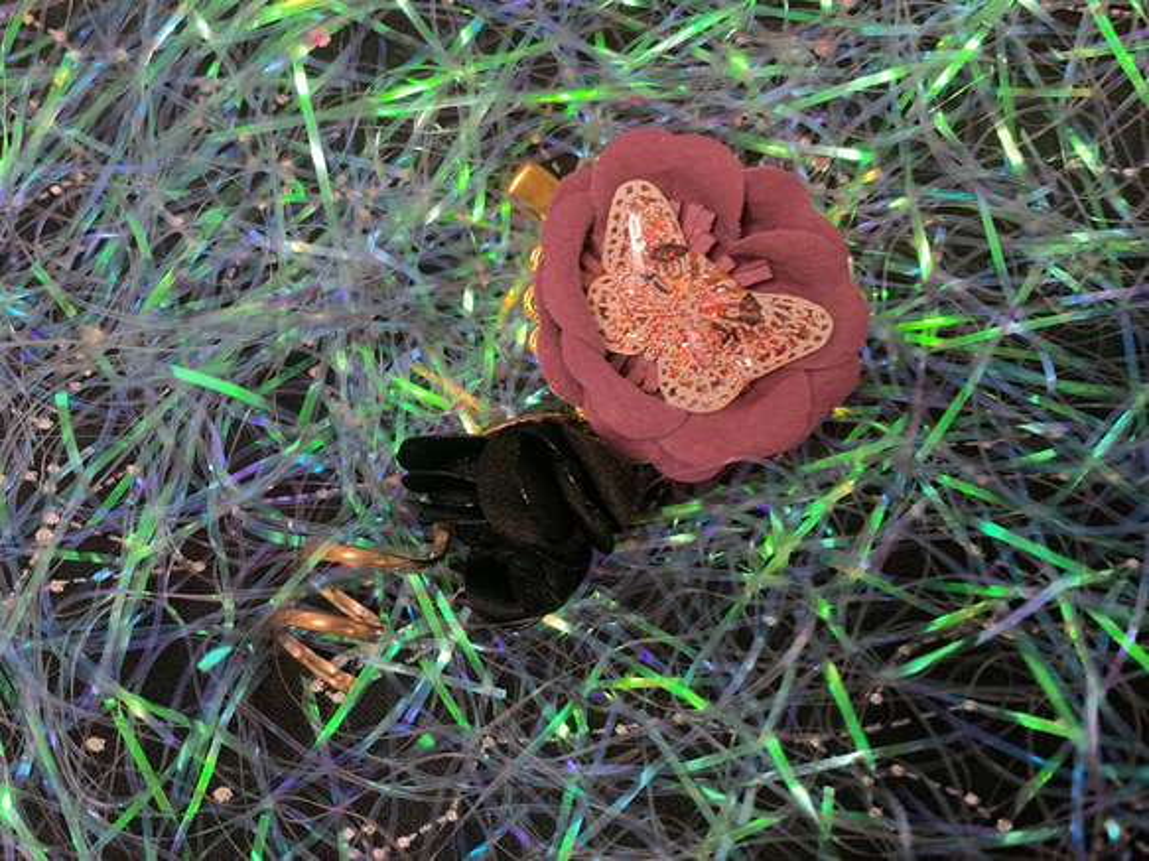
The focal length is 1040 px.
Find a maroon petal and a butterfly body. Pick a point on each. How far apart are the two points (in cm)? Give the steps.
Maroon petal: at (747, 424), depth ≈ 16.9 cm
Butterfly body: at (690, 308), depth ≈ 17.1 cm
Difference in the image plane ≈ 2.1 cm
Depth difference = 17.1 - 16.9 = 0.2 cm
Distance = √(difference in the image plane² + depth difference²) = √(2.1² + 0.2²) = 2.1 cm
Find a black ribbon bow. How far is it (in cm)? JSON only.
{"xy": [523, 509], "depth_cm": 16.9}
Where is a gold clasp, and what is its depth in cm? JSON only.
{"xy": [345, 605], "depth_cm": 19.9}
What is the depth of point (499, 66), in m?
0.215
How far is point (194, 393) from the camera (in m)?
0.210
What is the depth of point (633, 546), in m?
0.196
